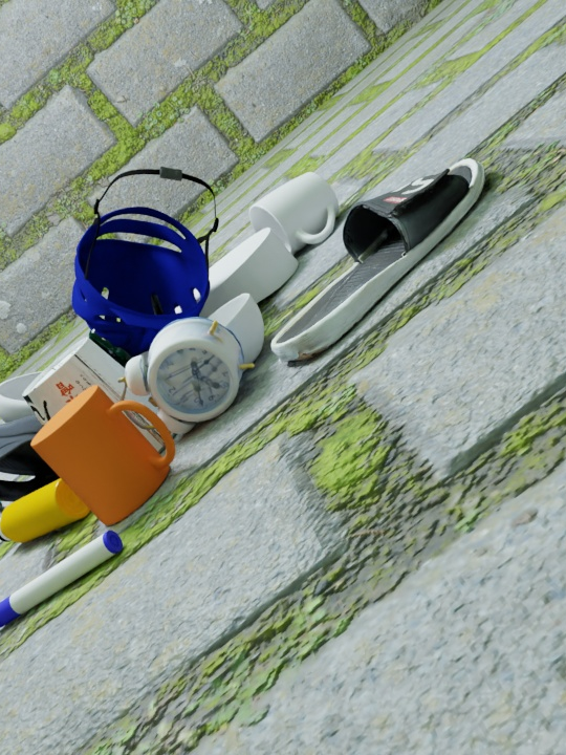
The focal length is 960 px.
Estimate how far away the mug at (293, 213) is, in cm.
121.0
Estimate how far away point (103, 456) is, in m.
0.784
